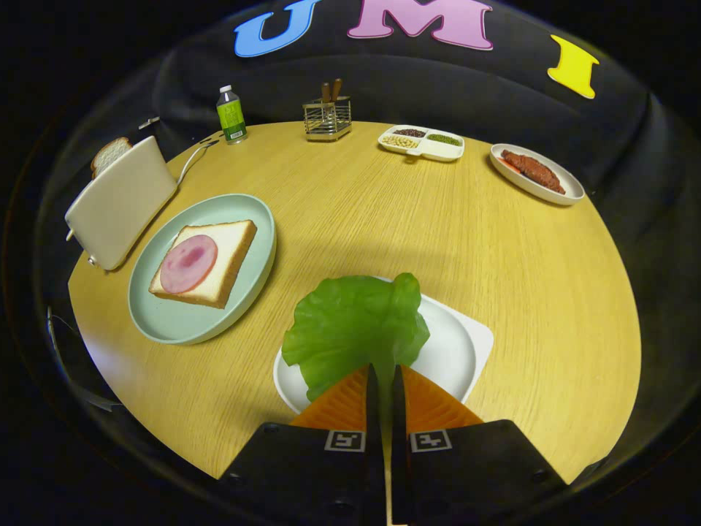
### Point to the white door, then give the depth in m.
There isn't a white door in this view.

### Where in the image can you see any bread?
(224, 275)

